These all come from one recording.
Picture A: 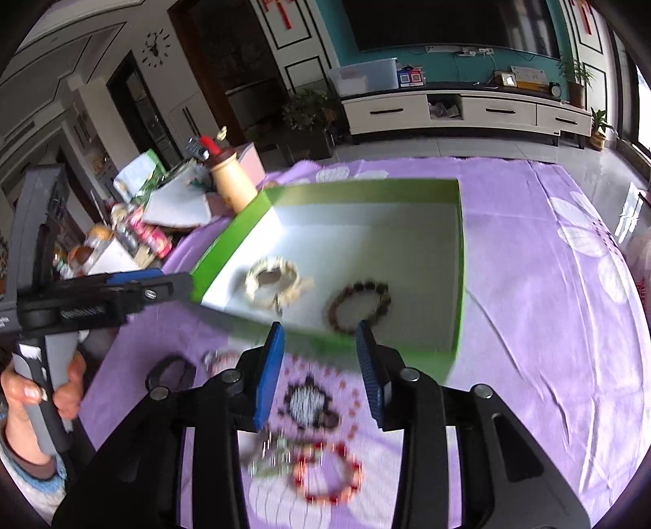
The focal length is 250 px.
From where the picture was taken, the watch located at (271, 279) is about 299 millimetres away.
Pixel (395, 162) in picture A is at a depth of 454 millimetres.
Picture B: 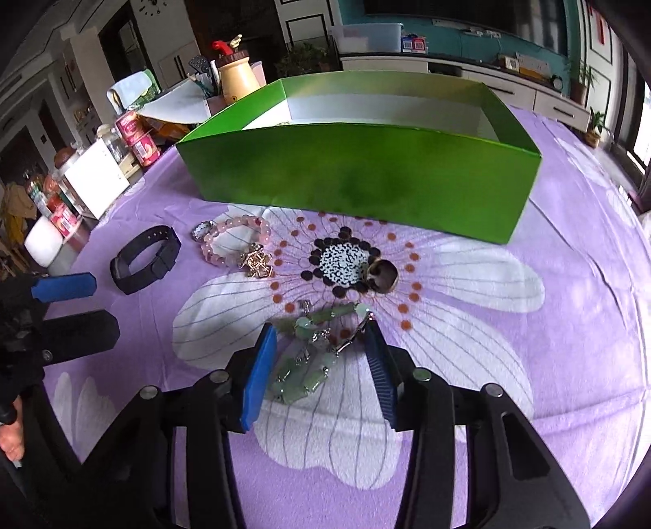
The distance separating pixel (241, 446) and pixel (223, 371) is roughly 59 millimetres.
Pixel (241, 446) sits 99 millimetres from the camera.
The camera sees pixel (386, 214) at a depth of 168 millimetres.
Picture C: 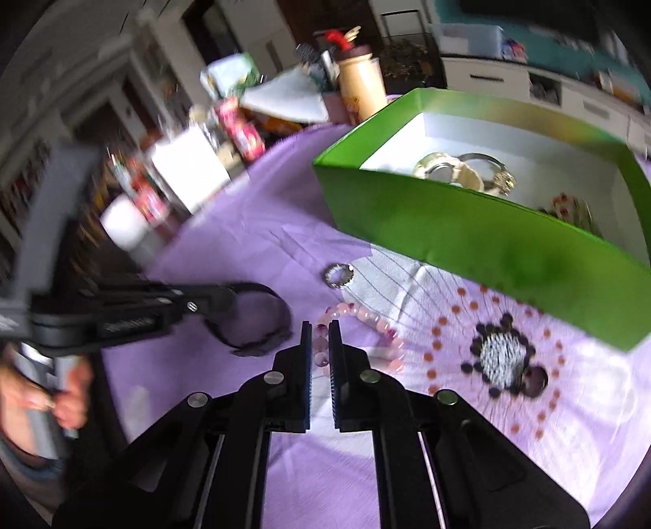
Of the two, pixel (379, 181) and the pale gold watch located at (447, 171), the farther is the pale gold watch located at (447, 171).
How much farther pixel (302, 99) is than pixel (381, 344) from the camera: 236 millimetres.
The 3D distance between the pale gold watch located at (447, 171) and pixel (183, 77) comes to 3917 millimetres.
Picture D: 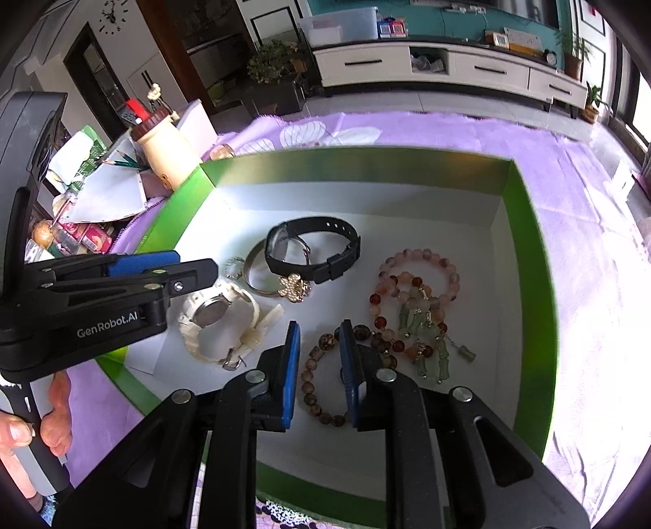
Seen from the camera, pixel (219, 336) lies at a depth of 183 millimetres.
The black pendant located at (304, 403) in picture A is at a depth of 198 millimetres.
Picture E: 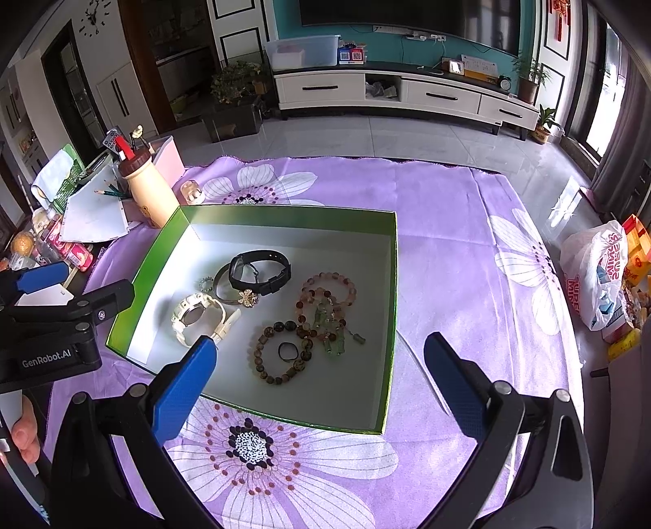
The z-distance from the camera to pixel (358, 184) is 392 millimetres.
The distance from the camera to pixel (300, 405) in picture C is 68 millimetres.
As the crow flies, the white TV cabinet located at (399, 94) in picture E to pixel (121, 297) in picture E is 1835 millimetres.
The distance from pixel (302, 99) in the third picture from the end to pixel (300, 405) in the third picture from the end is 469 millimetres.
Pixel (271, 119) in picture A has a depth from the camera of 3125 millimetres.
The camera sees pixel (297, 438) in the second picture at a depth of 100 millimetres.
